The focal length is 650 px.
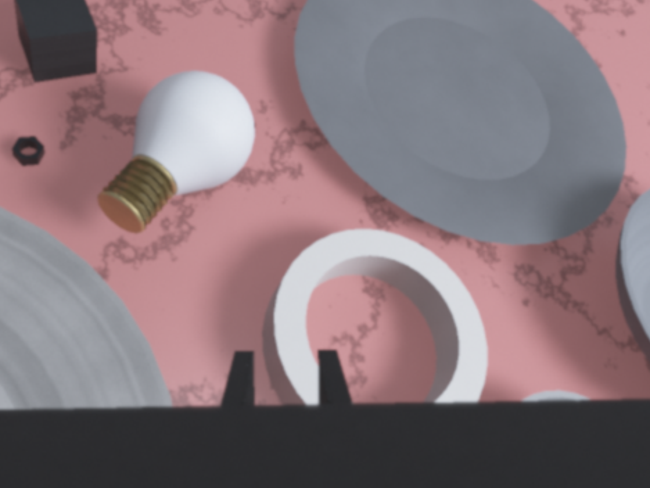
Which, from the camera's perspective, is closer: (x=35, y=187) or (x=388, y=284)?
(x=35, y=187)

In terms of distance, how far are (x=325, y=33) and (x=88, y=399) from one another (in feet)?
0.829

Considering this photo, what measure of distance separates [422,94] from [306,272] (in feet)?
0.539

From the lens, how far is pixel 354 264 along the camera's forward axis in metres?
0.325

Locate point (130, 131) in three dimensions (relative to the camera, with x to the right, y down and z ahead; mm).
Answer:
(-102, -59, 335)

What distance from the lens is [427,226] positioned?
1.207 feet

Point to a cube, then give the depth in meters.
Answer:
[56, 31], 0.308 meters

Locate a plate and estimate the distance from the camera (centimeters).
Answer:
(460, 99), 41.6 centimeters

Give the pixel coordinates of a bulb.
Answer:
[179,146]

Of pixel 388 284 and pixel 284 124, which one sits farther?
pixel 284 124

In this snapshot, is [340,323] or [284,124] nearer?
[340,323]

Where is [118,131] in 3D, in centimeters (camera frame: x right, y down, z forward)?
(-10.8, -5.9, 33.2)

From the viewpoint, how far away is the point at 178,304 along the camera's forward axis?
302 mm

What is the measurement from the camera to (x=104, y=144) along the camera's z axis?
32.6 cm

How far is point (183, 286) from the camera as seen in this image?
30.7cm

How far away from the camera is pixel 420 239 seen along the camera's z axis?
36.3 centimetres

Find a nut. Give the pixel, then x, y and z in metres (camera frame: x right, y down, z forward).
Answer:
(28, 143), at (-0.146, -0.049, 0.309)

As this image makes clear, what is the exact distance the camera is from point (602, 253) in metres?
0.400

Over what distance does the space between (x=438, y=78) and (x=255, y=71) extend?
0.396 ft

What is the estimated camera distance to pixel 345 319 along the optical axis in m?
0.326

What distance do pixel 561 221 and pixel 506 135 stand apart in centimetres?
6.8
